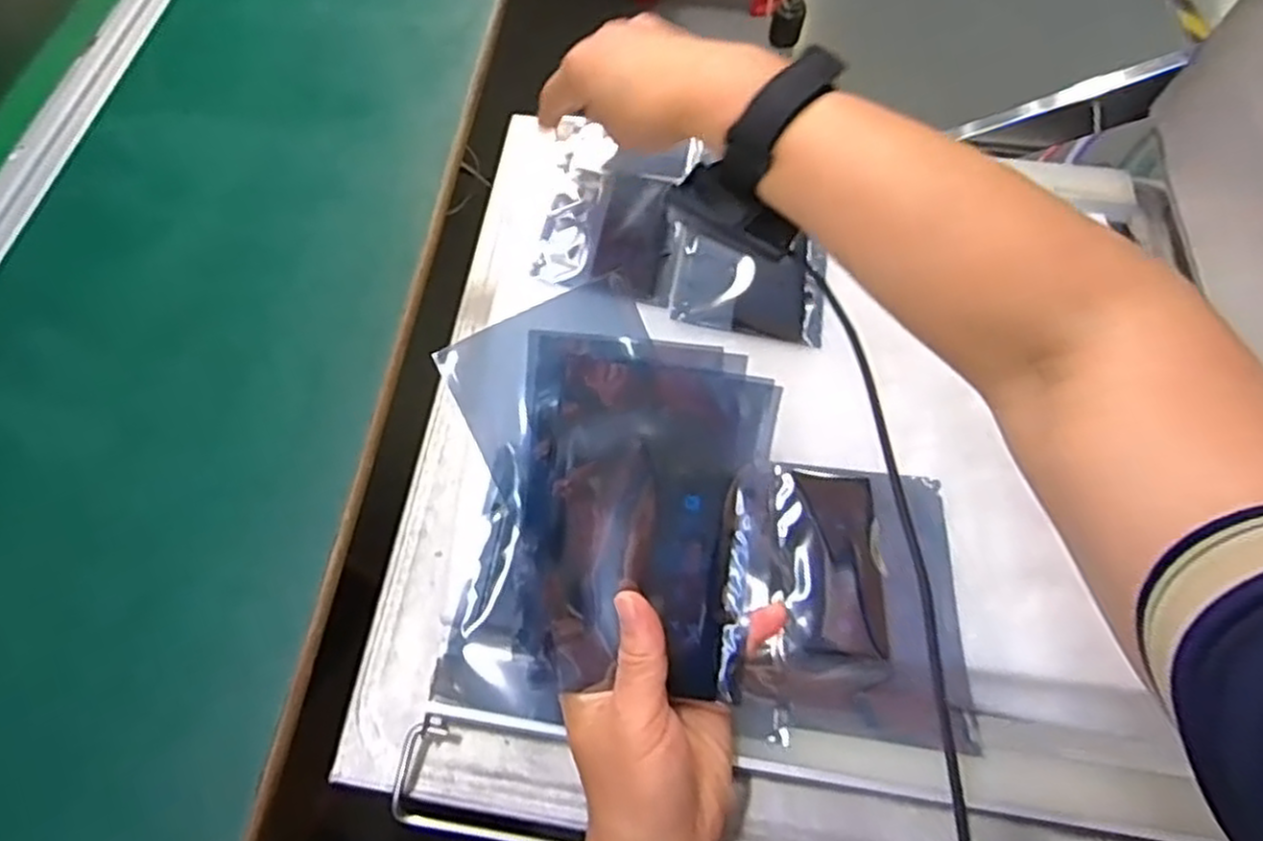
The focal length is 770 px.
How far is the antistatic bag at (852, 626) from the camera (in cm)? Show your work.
Edge pixels: (854, 471), (854, 736)
Actual size ≈ 14.0 cm
Size in the image = 736 - 471 = 265 px
Depth = focal length * actual size / size in the image = 770 * 14.0 / 265 = 40.7 cm
